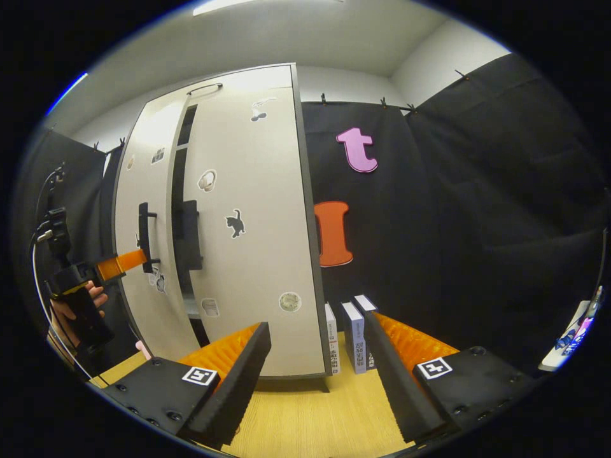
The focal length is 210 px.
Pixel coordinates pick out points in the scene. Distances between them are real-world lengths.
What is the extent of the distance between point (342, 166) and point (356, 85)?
792 mm

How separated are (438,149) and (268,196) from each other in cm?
89.0

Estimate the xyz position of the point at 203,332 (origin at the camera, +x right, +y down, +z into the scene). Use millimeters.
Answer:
(-212, 240, 333)

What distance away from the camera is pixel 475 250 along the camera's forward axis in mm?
626

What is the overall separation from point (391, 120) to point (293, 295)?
3.563 ft

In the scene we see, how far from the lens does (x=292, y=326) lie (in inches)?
13.45

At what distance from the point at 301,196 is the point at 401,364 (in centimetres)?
32.5

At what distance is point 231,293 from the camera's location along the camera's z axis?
0.339 meters

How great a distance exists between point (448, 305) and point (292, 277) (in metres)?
0.855

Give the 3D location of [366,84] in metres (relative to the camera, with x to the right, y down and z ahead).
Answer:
(0.403, -1.116, 1.008)

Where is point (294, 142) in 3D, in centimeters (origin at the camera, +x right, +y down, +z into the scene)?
(-2.1, -19.0, 36.4)

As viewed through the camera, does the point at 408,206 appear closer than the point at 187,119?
No

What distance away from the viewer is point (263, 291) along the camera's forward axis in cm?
34.2

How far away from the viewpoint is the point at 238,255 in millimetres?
344

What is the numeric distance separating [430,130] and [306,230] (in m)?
0.953

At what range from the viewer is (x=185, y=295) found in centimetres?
33.9

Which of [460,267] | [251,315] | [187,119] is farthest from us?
[460,267]

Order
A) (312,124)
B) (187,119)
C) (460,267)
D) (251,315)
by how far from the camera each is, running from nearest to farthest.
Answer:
(251,315)
(187,119)
(460,267)
(312,124)

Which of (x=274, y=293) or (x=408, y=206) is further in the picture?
(x=408, y=206)

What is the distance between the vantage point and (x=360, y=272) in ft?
2.745

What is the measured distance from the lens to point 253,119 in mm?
366

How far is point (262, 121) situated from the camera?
36.6 cm
